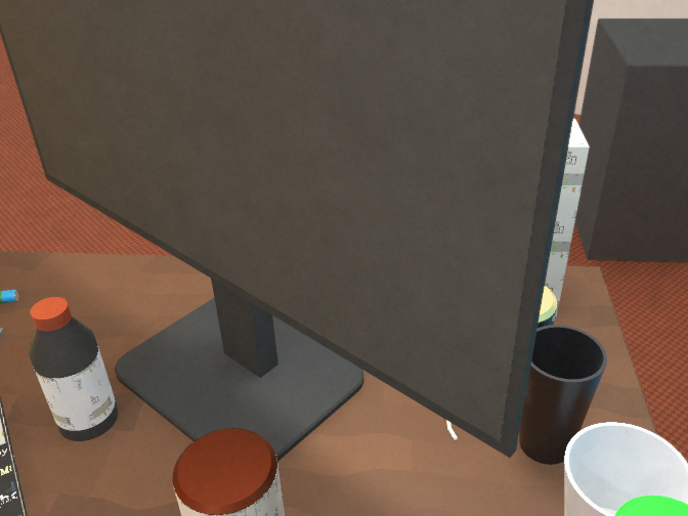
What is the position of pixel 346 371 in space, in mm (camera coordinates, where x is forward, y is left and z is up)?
(716, -3, -114)

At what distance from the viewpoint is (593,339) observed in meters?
0.59

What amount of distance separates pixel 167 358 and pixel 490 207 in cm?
45.5

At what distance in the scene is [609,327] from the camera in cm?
77.1

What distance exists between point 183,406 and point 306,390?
0.12 m

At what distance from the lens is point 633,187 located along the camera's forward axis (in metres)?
2.13

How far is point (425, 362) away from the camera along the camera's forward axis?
1.642 feet

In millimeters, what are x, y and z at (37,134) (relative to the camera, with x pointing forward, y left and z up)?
(782, 334, 135)

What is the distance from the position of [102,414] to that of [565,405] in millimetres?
415

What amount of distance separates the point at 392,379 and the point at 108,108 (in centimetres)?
35.4

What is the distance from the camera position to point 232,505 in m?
0.48

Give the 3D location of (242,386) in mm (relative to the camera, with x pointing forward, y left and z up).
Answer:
(704, 101, -127)

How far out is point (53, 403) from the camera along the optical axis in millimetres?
642

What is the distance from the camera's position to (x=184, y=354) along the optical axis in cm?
74.3

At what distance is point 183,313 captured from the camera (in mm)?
813

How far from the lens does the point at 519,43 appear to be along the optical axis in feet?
1.10

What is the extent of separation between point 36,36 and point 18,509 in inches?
16.70
